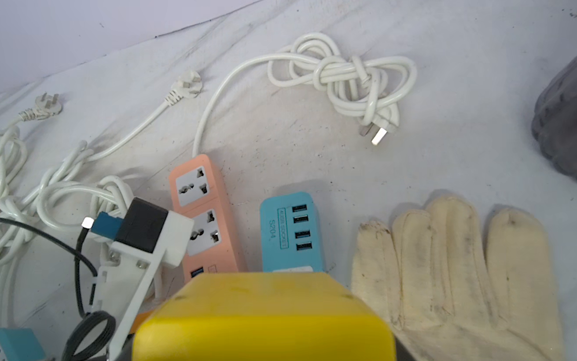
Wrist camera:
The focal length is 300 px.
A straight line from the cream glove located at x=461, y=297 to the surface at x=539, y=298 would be 5.1 centimeters long.
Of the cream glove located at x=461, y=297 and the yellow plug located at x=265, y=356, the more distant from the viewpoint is the cream glove.
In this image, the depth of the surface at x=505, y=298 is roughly 22.8 centimeters.
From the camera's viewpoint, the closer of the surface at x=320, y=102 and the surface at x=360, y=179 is the surface at x=360, y=179.
